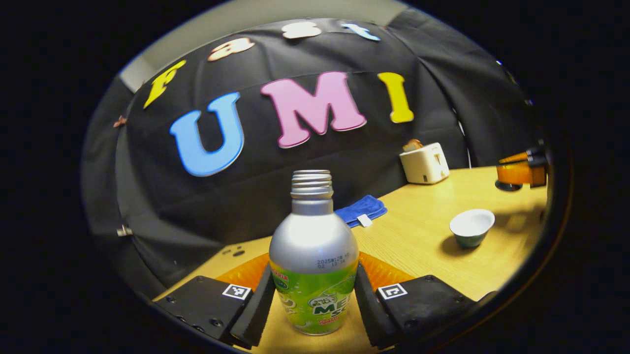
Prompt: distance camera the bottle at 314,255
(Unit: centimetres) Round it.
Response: 8 cm.

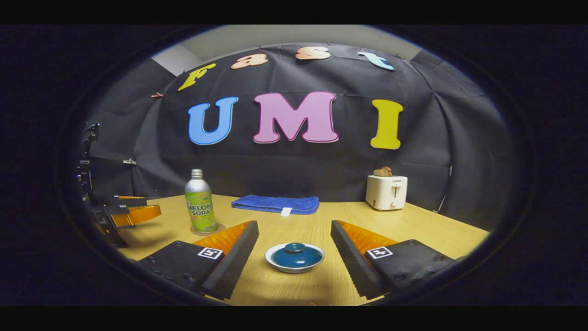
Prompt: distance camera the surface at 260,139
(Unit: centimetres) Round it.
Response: 59 cm.

